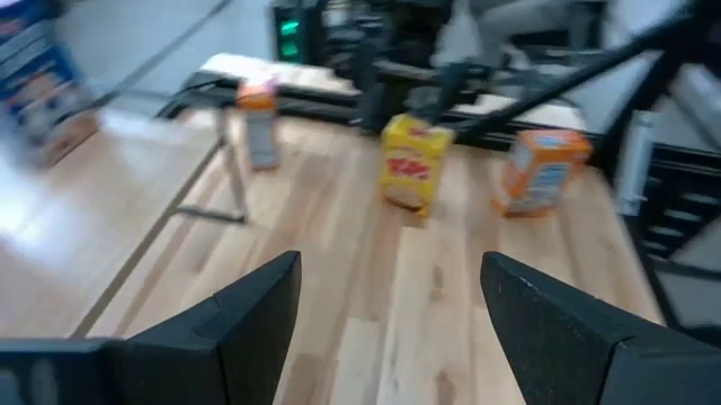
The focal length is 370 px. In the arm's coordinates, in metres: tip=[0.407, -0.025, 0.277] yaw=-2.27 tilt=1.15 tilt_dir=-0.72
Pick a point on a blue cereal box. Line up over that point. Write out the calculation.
Blue cereal box: pixel (49, 118)
Spot straight below the gripper: below the picture
Offset right in the picture ≈ -0.277 m
Offset up in the picture ≈ 0.208 m
Picture right, in the arm's axes = (cos(yaw), sin(yaw)) = (cos(-2.27), sin(-2.27)) = (-0.644, -0.765)
Picture up, in the arm's axes = (-sin(yaw), cos(yaw)) = (0.765, -0.644)
Move = offset right * picture right + offset up * picture up = -0.277 * (-0.644, -0.765) + 0.208 * (0.765, -0.644) = (0.338, 0.078) m
Target = tip + move = (0.407, -0.025) + (0.338, 0.078) = (0.745, 0.053) m
Length of the move = sqrt(0.338^2 + 0.078^2) = 0.347 m
Lined up before the move (within 0.02 m)? 0.347 >= 0.02, so no
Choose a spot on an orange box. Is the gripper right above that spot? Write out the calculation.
Orange box: pixel (549, 153)
Spot straight below the gripper: below the picture
Offset right in the picture ≈ 0.222 m
Offset up in the picture ≈ 0.294 m
Picture right, in the arm's axes = (cos(yaw), sin(yaw)) = (cos(-2.27), sin(-2.27)) = (-0.644, -0.765)
Picture up, in the arm's axes = (-sin(yaw), cos(yaw)) = (0.765, -0.644)
Move = offset right * picture right + offset up * picture up = 0.222 * (-0.644, -0.765) + 0.294 * (0.765, -0.644) = (0.082, -0.359) m
Target = tip + move = (0.407, -0.025) + (0.082, -0.359) = (0.489, -0.384) m
Length of the move = sqrt(0.082^2 + (-0.359)^2) = 0.368 m
Lined up (within 0.02 m)? 0.368 >= 0.02, so no
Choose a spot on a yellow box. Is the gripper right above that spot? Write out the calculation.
Yellow box: pixel (417, 144)
Spot straight below the gripper: below the picture
Offset right in the picture ≈ 0.061 m
Offset up in the picture ≈ 0.297 m
Picture right, in the arm's axes = (cos(yaw), sin(yaw)) = (cos(-2.27), sin(-2.27)) = (-0.644, -0.765)
Picture up, in the arm's axes = (-sin(yaw), cos(yaw)) = (0.765, -0.644)
Move = offset right * picture right + offset up * picture up = 0.061 * (-0.644, -0.765) + 0.297 * (0.765, -0.644) = (0.188, -0.238) m
Target = tip + move = (0.407, -0.025) + (0.188, -0.238) = (0.595, -0.263) m
Length of the move = sqrt(0.188^2 + (-0.238)^2) = 0.303 m
Lined up (within 0.02 m)? 0.303 >= 0.02, so no
